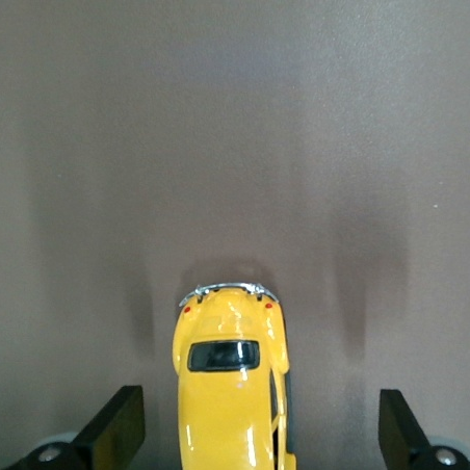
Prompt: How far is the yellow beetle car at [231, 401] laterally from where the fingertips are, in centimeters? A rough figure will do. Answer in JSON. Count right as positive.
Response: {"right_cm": -1}

